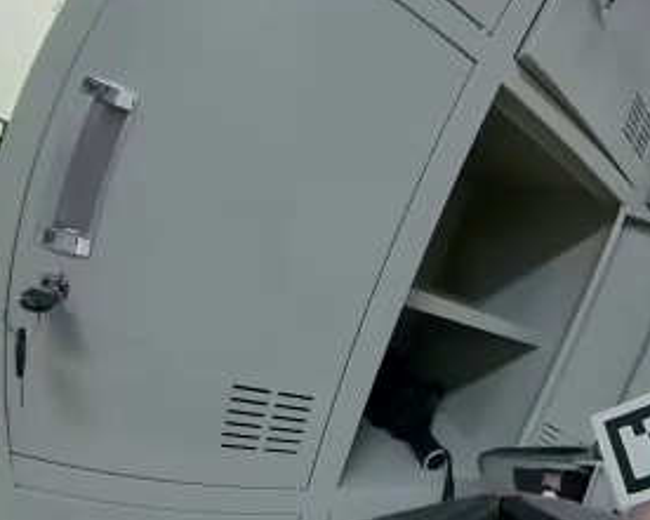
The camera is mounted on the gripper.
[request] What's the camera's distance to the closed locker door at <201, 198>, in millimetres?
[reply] 260 millimetres from the camera.
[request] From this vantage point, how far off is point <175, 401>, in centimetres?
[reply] Around 27.6 centimetres.
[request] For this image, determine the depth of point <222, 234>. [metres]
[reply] Roughly 0.267 metres.
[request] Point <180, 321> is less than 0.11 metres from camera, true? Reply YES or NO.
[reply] NO
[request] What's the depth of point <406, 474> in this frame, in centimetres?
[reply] About 36.8 centimetres.
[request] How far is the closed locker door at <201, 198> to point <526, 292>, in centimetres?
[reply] It's about 45.3 centimetres.
